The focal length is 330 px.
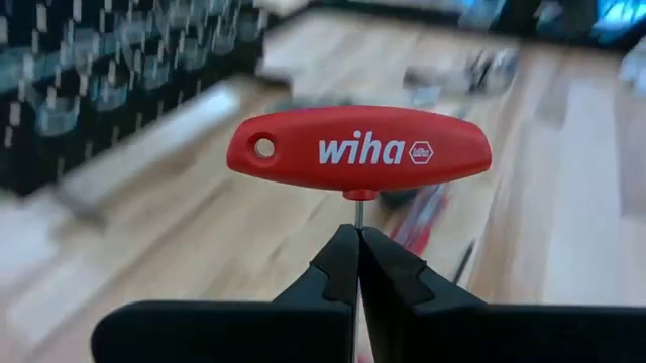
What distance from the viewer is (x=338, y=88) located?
1.455 feet

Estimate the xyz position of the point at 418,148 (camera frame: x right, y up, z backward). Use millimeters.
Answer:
(26, 10, -92)

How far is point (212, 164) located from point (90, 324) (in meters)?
0.17

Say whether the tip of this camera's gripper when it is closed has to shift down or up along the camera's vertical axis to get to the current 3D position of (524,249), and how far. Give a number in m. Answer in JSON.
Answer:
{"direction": "down", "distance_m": 0.030}

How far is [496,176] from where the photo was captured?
12.06 inches

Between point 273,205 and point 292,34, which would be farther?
point 292,34

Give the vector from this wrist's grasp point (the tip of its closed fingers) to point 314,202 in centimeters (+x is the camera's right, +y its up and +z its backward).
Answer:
(-2.0, 0.4, -18.5)

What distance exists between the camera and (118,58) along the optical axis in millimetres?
280

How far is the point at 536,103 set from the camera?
39.6 centimetres

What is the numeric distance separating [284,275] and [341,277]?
182 mm

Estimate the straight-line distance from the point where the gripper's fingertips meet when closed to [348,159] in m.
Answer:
0.03

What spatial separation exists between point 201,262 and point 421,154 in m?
0.21

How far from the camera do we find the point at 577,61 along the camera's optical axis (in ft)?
1.54

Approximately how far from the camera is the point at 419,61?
49.4cm

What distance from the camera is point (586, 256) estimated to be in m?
0.24

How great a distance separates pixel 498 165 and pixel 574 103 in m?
0.17

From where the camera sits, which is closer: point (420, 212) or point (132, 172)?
point (420, 212)

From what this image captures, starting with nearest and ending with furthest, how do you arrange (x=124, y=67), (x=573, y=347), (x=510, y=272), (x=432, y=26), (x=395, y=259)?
(x=573, y=347) → (x=395, y=259) → (x=510, y=272) → (x=124, y=67) → (x=432, y=26)

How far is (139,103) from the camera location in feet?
1.02

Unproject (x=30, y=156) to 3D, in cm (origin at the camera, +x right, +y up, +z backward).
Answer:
(-23.1, 2.2, -25.3)

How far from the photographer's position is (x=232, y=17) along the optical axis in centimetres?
37.1

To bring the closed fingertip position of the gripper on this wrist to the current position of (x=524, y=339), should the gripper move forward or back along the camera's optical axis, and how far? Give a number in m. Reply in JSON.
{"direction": "back", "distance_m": 0.074}

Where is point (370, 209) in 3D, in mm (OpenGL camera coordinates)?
(39, -21, -284)

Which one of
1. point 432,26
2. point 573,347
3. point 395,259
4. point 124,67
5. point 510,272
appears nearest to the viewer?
point 573,347

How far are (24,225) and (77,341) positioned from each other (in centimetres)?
14.5

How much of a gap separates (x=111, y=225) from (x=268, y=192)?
0.14m
